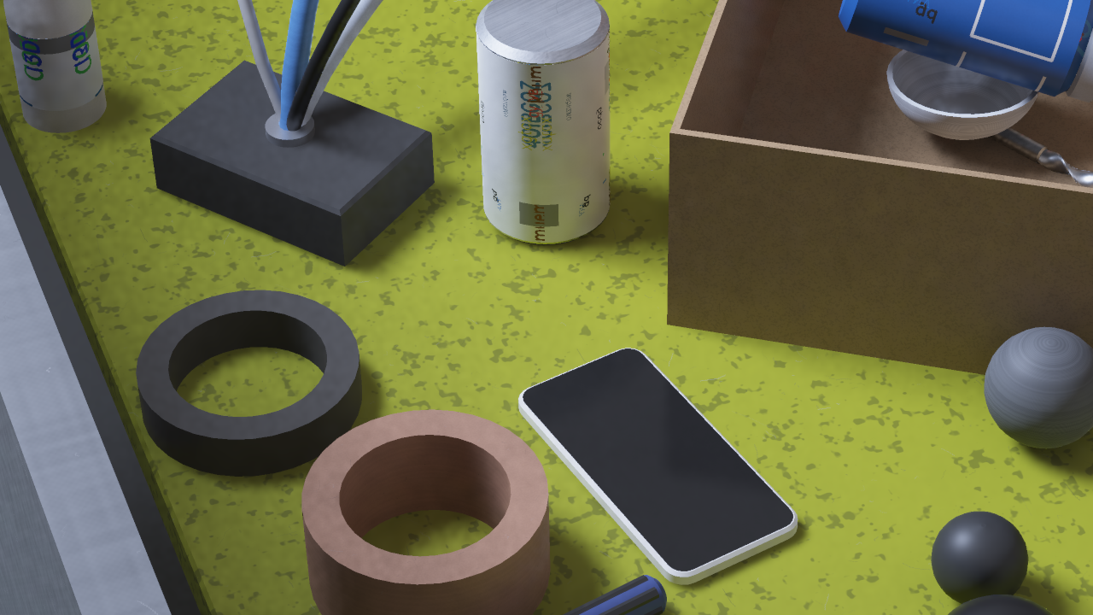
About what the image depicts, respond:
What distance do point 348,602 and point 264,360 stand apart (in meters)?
0.20

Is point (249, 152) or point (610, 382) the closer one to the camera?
point (610, 382)

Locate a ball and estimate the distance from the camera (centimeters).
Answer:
[1042,387], 128.2 centimeters

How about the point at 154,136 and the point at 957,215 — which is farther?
the point at 154,136

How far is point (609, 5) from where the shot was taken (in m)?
1.60

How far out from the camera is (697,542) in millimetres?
1266

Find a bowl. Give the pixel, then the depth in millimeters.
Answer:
[955,97], 1501 millimeters

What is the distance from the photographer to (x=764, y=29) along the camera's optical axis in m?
1.54

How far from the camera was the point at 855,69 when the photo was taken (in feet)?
5.07

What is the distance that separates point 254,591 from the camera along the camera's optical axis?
4.131 feet

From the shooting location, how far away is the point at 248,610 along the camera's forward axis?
1.25m

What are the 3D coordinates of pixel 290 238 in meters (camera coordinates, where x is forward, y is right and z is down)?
(1.438, -0.131, -0.035)

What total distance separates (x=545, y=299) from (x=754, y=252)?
0.393ft

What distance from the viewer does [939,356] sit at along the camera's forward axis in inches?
53.51

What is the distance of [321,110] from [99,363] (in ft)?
0.59

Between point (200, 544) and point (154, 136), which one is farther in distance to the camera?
point (154, 136)

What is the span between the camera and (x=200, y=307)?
1370mm

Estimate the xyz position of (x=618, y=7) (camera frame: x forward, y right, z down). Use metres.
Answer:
(1.599, 0.041, -0.172)

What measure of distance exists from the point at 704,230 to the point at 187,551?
0.951 ft
